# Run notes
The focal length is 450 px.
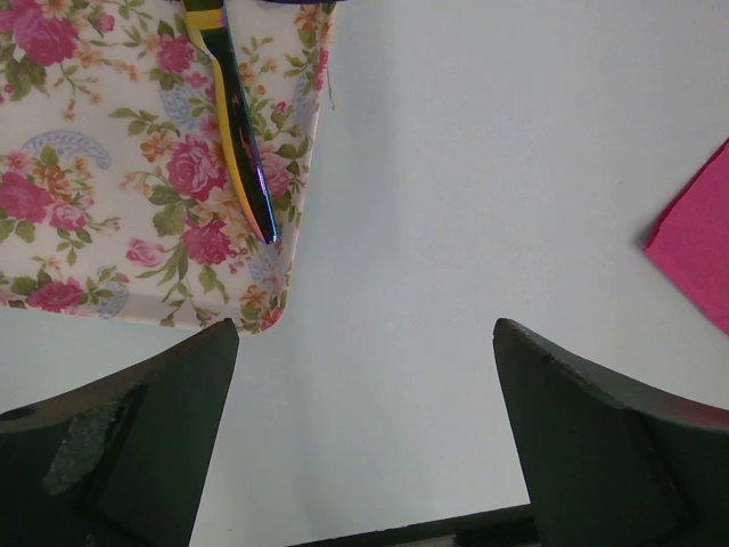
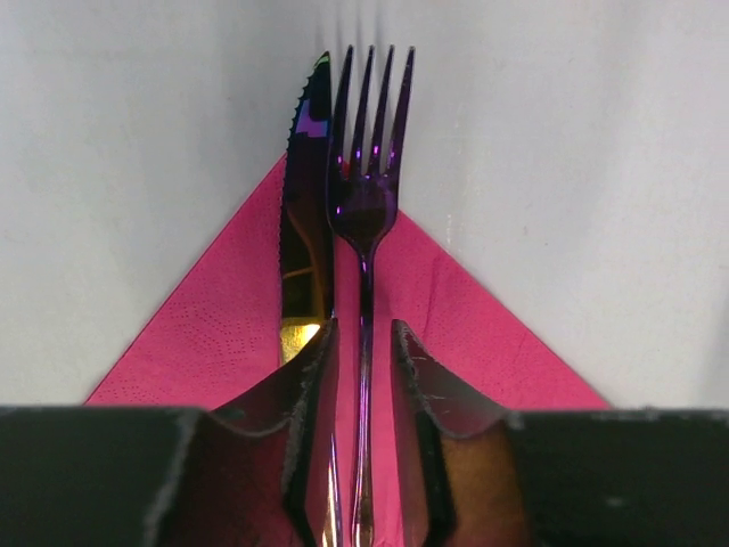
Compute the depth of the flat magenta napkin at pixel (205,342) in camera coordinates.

6.3 inches

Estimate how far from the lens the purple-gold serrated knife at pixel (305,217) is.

5.7 inches

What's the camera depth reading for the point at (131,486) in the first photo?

3.3 inches

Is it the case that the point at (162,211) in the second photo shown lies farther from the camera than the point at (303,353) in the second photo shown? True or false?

true

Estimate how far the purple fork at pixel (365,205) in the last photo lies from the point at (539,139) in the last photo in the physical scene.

2.4 inches

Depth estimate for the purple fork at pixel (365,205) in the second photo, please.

5.6 inches

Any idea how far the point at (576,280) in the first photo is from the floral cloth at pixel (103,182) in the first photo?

11.3 inches

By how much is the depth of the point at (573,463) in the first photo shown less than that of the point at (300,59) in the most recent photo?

1.4 inches

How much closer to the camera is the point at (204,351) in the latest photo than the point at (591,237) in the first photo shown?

4.7 inches

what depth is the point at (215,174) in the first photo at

9.3 inches

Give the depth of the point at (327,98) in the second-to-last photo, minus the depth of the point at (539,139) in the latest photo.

3.6 inches

